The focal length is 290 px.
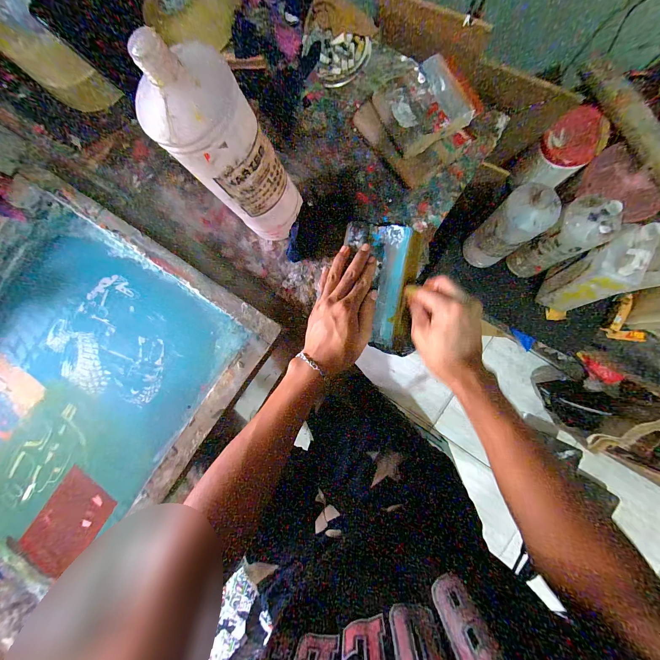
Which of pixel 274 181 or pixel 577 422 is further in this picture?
pixel 577 422

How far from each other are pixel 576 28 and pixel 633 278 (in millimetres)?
460

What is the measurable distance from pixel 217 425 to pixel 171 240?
0.280 m

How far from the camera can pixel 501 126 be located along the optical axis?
39.0cm

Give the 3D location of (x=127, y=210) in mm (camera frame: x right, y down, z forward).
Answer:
(-309, -182, 438)

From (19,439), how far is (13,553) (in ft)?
0.551

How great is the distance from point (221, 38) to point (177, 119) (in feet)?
1.034

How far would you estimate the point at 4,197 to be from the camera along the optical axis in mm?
412

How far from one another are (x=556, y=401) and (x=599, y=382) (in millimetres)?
130

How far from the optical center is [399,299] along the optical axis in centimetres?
36.9

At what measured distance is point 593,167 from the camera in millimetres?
518

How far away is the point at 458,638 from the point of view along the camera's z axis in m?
0.187

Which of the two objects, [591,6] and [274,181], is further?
[591,6]

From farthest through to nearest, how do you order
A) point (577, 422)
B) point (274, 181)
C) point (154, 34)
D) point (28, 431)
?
point (577, 422) > point (28, 431) > point (274, 181) > point (154, 34)

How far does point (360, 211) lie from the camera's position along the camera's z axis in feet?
1.350

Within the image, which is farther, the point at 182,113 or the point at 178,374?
the point at 178,374

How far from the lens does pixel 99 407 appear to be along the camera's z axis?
1.415ft

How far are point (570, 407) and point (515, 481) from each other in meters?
0.763

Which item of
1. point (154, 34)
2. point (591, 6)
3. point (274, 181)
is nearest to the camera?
point (154, 34)

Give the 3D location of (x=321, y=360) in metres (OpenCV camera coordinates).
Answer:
(-0.010, 0.036, 0.335)

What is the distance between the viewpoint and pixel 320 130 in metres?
0.427

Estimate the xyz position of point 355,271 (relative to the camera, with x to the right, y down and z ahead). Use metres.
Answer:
(0.032, -0.074, 0.362)

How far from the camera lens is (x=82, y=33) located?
1.235 feet
